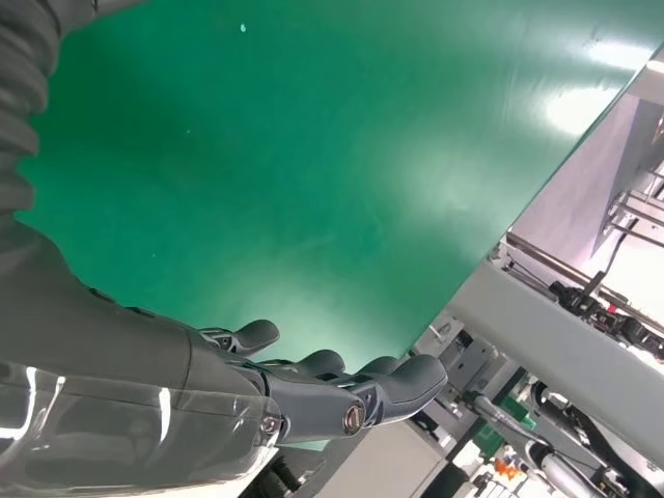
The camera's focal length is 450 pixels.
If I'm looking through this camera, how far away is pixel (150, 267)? Approx. 0.298 m
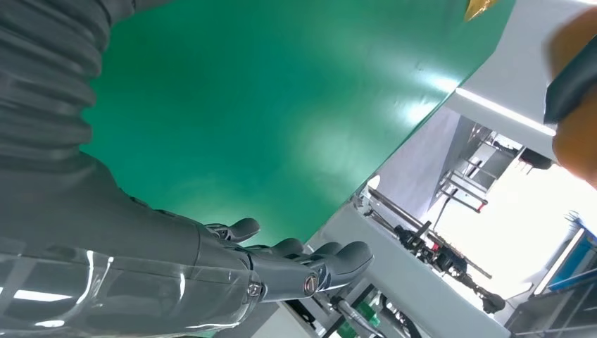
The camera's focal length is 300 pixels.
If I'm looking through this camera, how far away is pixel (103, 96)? Approx. 0.243 m
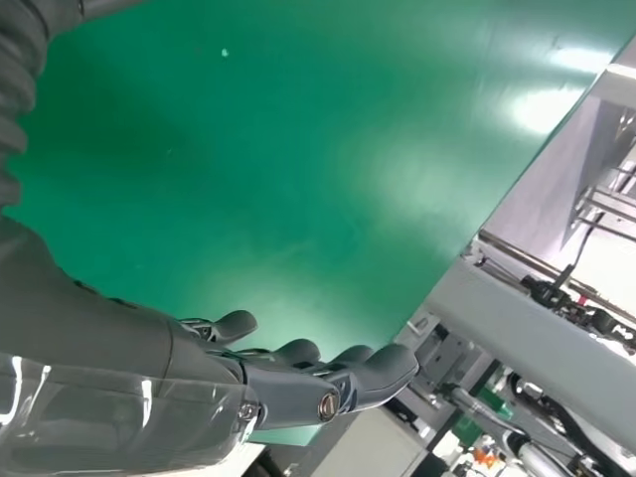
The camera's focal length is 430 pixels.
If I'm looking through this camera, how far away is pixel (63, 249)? Approx. 0.248 m
